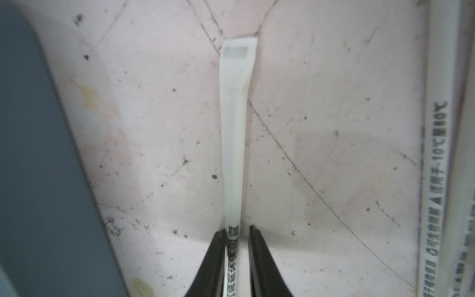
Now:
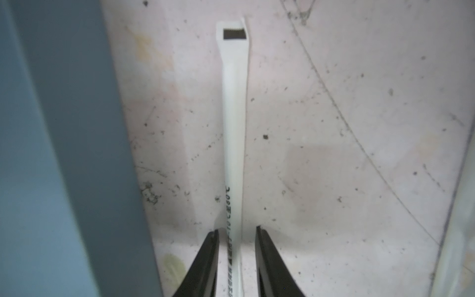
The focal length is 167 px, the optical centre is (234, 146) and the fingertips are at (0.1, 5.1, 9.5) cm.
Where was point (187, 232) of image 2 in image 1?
[151, 260]
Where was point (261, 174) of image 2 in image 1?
[214, 210]
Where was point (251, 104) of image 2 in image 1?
[197, 147]
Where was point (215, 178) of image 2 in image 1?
[170, 213]
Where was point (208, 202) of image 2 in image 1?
[167, 234]
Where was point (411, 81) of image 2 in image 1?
[356, 122]
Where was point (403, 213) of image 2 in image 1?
[359, 246]
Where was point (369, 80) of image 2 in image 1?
[313, 122]
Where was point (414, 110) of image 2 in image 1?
[362, 150]
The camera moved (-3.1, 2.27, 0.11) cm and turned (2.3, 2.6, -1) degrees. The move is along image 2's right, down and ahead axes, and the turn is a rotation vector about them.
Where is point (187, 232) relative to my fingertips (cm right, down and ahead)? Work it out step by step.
Match in image 1: (151, 260)
Lens distortion: small
Corrected for the turn = (151, 260) rotated by (-2.3, -2.6, 1) degrees = (137, 272)
Parallax in x = 137 - 187 = -50 px
Pixels from centre = 137 - 234 = -97 px
Depth = (focal length × move right - pixels from centre × move ahead) / parallax = (167 × (-3.1) - (-97) × 0.11) / (-50) = (-517.7 - (-10.67)) / (-50) = -507.03 / (-50) = 10.1 cm
Right of the camera ≈ -2.9 cm
Down from the camera ≈ 4.9 cm
From the fingertips = (right, down, depth) - fingertips = (-2.9, 4.9, 10.1) - (0.1, 5.1, 9.5) = (-3.0, -0.2, 0.6) cm
Would closing now pinch that exact spot? maybe
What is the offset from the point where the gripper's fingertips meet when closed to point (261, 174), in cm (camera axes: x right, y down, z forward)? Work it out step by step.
Match in image 1: (214, 210)
Lens distortion: small
Corrected for the turn = (214, 210) rotated by (-2.3, -2.6, 1) degrees = (205, 218)
Parallax in x = 205 - 261 = -56 px
Pixels from centre = 205 - 234 = -29 px
Depth = (focal length × move right - pixels from centre × move ahead) / parallax = (167 × (-3.1) - (-29) × 0.11) / (-56) = (-517.7 - (-3.19)) / (-56) = -514.51 / (-56) = 9.2 cm
Right of the camera = (x - centre x) × depth / focal length = (261 - 234) × 9.2 / 167 = 1.5 cm
Down from the camera = (y - centre y) × depth / focal length = (174 - 146) × 9.2 / 167 = 1.5 cm
From the fingertips = (right, down, depth) - fingertips = (1.5, 1.5, 9.2) - (0.1, 5.1, 9.5) = (1.4, -3.6, -0.3) cm
Would closing now pinch that exact spot? no
